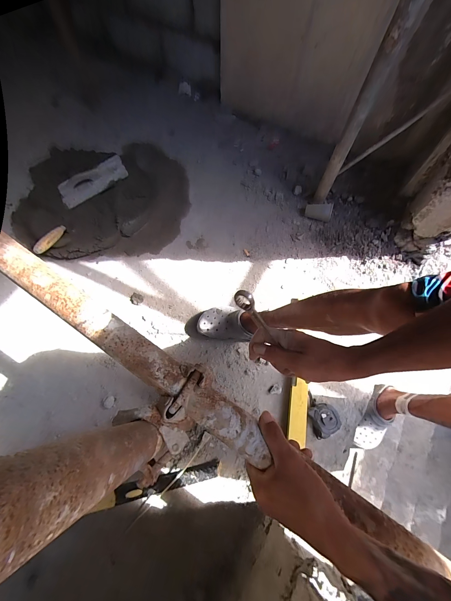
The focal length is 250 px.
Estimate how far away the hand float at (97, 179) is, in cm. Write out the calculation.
Edge pixels: (61, 200), (124, 165)
Real size ≈ 30.0 cm
Size in pixels = √((124 − 61)² + (200 − 165)²) = 72 px
Depth = focal length × real size ÷ size in pixels = 250 × 30.0 ÷ 72 = 104.2 cm
